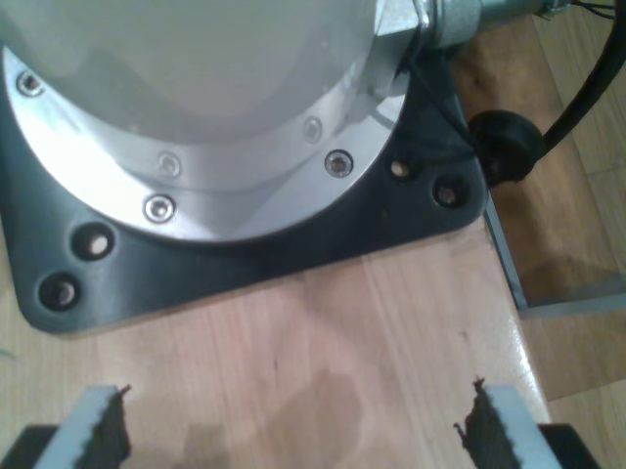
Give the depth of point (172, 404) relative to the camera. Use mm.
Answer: Approx. 181 mm
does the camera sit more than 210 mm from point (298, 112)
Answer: No
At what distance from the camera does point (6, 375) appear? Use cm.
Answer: Approx. 17.9 cm
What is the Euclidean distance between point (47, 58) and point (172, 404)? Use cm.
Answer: Approx. 12.6 cm
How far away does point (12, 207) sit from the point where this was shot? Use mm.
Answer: Approx. 183 mm
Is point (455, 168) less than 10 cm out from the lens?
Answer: No
